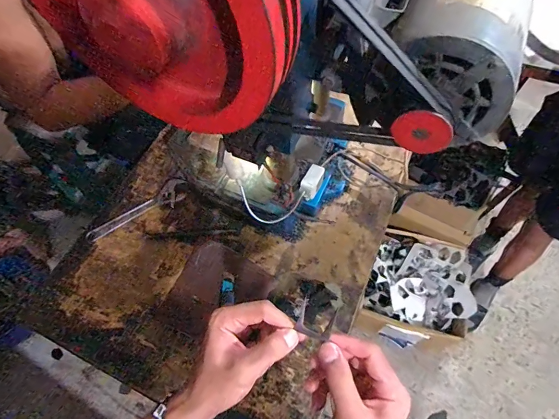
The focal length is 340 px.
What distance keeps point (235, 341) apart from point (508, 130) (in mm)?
1248

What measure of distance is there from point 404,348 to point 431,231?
1.518 ft

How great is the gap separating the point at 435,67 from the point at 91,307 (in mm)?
687

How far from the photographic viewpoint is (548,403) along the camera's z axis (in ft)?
3.984

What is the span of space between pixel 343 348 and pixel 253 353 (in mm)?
82

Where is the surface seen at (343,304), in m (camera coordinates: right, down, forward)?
(0.121, 0.180, 0.645)

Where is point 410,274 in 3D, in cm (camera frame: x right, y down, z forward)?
(49.2, 24.5, 128.4)

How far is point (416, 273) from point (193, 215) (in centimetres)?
92.5

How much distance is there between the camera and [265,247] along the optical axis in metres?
0.704

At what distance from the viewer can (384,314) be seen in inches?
48.55

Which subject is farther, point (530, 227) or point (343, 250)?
point (530, 227)

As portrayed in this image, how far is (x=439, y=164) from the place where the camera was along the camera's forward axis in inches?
46.99

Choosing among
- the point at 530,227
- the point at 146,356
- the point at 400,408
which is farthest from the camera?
the point at 530,227

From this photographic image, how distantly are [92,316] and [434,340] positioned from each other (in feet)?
3.994

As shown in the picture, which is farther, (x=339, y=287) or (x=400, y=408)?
(x=339, y=287)

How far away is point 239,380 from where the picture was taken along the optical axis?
28.8 cm

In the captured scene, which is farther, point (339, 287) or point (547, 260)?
point (547, 260)

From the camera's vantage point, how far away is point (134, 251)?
0.709 metres

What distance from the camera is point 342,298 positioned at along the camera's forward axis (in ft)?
2.130

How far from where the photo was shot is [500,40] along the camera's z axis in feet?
1.021

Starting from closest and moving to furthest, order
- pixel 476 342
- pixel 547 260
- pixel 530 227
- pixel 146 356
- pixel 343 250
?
pixel 146 356 → pixel 343 250 → pixel 530 227 → pixel 476 342 → pixel 547 260

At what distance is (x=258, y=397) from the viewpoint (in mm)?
566

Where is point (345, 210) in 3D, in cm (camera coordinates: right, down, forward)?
(14.2, 0.3, 73.9)
